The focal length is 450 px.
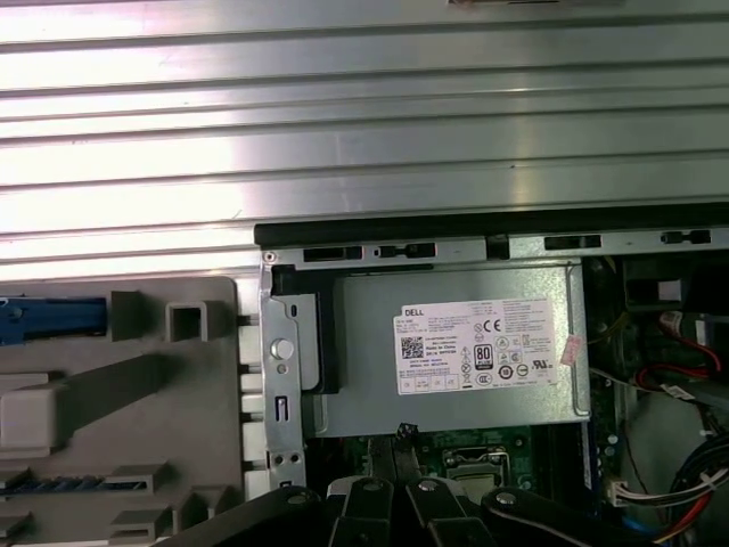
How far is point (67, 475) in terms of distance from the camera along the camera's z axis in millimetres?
359

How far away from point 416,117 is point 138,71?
0.237 metres

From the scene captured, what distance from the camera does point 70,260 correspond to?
0.371 meters

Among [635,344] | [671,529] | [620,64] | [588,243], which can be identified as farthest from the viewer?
[620,64]

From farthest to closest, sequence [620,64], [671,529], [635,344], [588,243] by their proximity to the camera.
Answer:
[620,64] > [635,344] > [671,529] > [588,243]

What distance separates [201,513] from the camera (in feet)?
1.124

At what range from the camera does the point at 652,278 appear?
0.222 meters

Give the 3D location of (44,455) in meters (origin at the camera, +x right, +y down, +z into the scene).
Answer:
(-0.250, 0.138, 0.348)

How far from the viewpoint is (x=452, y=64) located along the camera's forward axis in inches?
14.98

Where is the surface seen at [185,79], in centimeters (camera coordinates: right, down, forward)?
(-15.1, -16.7, 37.5)

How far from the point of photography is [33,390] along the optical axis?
22.7 centimetres

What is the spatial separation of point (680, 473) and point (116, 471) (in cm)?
42.2

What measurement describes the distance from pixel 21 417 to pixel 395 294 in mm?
197

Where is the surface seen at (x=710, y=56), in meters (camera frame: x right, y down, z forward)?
(0.299, -0.192, 0.386)

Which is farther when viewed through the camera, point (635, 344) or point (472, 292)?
point (635, 344)

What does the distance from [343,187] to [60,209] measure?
0.236m

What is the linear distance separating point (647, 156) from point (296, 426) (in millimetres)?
370

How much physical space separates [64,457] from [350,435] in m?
0.286

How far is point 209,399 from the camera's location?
36.5 cm

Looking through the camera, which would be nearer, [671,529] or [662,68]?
[671,529]

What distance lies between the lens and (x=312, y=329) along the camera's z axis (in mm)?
202

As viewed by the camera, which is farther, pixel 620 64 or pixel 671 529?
pixel 620 64

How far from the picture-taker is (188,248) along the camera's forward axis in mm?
372
